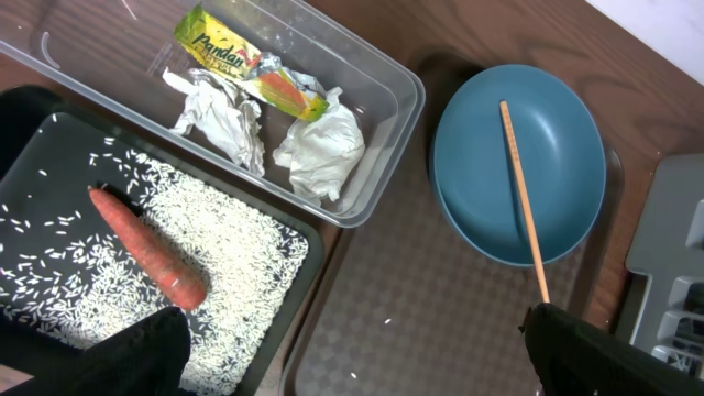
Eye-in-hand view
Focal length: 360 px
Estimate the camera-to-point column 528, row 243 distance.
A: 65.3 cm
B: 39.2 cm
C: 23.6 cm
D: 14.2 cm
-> B
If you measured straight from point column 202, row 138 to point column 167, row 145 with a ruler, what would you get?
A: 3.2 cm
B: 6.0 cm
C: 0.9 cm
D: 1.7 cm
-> A
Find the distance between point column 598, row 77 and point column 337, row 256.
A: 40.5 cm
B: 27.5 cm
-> A
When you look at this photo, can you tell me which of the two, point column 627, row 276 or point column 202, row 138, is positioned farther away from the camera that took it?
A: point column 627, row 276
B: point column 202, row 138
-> A
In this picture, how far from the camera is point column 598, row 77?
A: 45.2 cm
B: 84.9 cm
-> A
